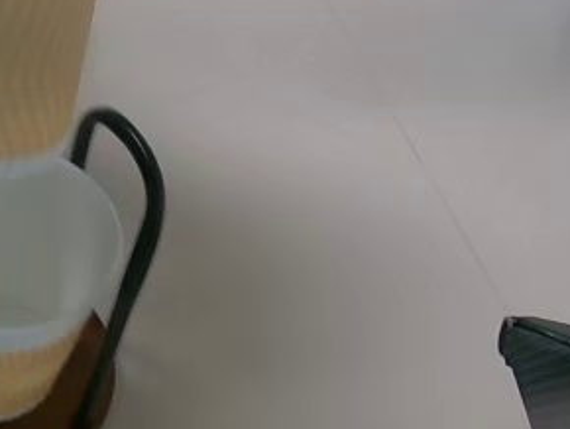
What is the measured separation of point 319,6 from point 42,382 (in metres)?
0.368

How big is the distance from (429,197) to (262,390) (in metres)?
0.178

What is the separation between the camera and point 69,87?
0.616 feet

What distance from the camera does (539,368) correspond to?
0.320ft

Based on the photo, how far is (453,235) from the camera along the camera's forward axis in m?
0.451

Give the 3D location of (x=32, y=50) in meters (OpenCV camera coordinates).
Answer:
(-0.056, -0.037, 0.169)

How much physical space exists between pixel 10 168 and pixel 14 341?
54 millimetres

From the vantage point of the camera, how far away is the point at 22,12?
16.1 cm

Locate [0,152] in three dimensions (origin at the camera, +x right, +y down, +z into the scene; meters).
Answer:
(-0.070, -0.015, 0.185)

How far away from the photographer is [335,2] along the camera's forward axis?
556mm

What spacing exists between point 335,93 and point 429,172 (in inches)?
2.94

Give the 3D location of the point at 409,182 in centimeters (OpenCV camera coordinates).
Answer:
(7.0, -1.8, 46.7)

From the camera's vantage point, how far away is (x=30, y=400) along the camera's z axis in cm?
26.0

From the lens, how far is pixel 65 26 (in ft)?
0.567

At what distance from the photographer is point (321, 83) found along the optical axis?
49.4 centimetres

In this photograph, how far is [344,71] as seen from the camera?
1.673 ft
